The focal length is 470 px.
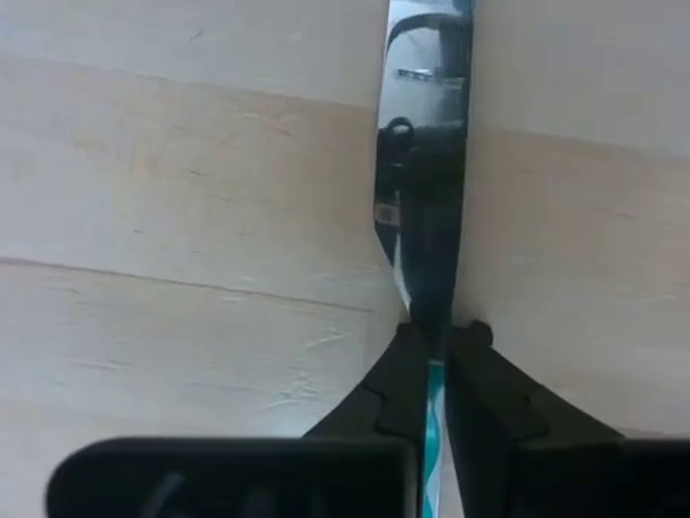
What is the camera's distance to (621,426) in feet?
0.343

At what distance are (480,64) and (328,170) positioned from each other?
0.107ft

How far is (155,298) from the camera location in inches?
3.98

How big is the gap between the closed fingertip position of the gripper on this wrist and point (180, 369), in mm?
58

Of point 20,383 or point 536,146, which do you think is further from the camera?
point 20,383

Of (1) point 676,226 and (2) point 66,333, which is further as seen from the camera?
(2) point 66,333

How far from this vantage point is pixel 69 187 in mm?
93

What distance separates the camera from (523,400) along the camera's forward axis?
2.60 inches

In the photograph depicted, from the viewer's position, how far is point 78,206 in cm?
9.5

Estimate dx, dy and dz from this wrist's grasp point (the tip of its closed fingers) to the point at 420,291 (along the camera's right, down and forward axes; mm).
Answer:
(-6, -13, -14)

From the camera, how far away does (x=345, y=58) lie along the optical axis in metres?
0.080

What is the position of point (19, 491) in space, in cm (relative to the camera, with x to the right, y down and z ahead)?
(-8.3, 6.0, 12.7)

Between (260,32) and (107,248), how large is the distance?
0.052 m

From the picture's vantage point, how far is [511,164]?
84 mm

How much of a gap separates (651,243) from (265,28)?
82 mm

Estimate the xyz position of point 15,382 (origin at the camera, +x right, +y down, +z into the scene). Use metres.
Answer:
(-0.075, 0.028, 0.113)

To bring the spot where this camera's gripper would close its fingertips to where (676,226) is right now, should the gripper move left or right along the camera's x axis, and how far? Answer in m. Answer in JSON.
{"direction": "right", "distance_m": 0.044}

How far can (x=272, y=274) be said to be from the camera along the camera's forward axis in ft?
0.317

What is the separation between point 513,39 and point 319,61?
0.033 metres

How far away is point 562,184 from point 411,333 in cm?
4.2

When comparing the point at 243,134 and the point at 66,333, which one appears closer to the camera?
the point at 243,134

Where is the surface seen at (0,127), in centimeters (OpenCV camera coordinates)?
(-6.2, -2.4, 9.0)

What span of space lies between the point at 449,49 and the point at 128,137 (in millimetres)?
59

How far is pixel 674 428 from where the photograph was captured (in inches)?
4.08

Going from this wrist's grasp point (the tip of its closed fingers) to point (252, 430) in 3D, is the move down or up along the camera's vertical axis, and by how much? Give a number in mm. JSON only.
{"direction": "down", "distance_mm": 22}
